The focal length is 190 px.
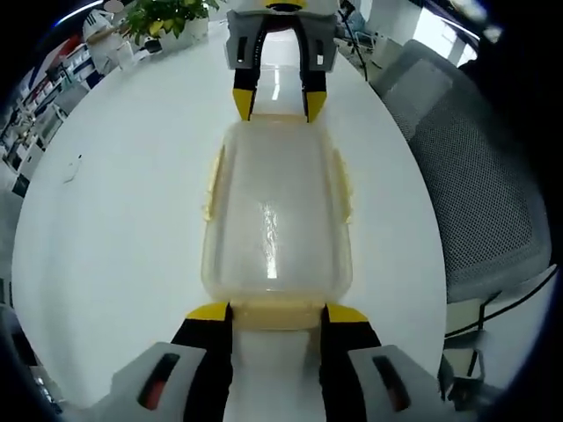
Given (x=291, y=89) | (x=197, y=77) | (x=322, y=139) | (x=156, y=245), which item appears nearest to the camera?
(x=156, y=245)

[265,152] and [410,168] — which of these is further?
[410,168]

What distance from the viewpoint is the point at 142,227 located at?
5.98 inches

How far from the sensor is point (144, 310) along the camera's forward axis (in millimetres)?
122

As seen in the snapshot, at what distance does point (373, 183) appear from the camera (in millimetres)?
184

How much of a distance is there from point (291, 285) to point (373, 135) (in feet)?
0.725

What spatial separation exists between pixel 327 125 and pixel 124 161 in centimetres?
28.2

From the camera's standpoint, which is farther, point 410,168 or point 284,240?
point 410,168

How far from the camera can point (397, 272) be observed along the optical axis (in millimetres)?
148

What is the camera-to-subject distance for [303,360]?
11.8 centimetres

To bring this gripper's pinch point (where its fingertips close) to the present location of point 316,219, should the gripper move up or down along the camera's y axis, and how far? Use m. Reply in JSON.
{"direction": "up", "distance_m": 0.049}

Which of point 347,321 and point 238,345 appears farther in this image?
point 238,345

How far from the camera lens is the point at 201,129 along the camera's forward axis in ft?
0.664

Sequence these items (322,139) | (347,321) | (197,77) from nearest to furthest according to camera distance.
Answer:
(347,321) < (322,139) < (197,77)

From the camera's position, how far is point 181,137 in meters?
0.197

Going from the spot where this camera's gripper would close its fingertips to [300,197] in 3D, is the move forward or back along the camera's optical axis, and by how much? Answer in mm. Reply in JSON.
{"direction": "forward", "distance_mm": 30}

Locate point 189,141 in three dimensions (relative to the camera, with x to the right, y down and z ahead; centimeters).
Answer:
(-10.8, -9.2, 19.4)

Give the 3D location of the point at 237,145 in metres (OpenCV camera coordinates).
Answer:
(-0.042, -0.073, 0.176)

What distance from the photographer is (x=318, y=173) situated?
0.165 meters

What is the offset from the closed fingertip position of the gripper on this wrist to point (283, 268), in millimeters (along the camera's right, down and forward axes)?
(6, -14, 6)

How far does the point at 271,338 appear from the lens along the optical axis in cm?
12.4

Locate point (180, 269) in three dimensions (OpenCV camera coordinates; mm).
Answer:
(-84, 44, 140)

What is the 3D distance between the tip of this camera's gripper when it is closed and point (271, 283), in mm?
5

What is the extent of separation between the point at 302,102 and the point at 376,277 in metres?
0.242

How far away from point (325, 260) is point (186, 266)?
0.114 m

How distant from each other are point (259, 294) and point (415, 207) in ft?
0.643

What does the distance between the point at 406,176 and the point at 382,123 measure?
4.00 inches
